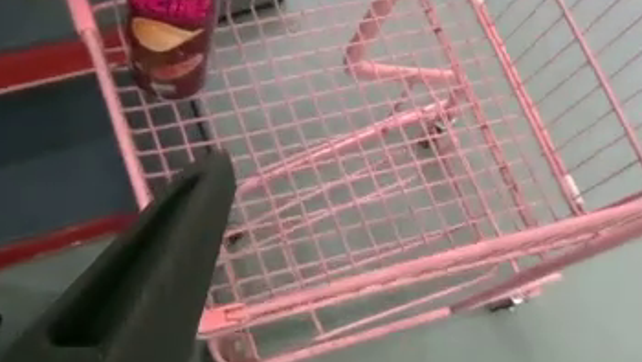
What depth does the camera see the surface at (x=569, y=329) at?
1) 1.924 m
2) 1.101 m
2
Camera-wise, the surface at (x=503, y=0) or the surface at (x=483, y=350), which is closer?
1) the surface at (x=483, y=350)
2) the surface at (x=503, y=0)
1
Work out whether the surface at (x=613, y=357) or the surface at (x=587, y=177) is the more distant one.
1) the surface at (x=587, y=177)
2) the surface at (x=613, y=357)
1
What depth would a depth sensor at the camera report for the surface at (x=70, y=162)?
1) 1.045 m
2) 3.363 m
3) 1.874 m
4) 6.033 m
1
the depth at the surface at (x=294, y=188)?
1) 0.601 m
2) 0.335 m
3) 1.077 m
3
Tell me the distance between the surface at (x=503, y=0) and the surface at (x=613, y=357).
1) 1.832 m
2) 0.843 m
2
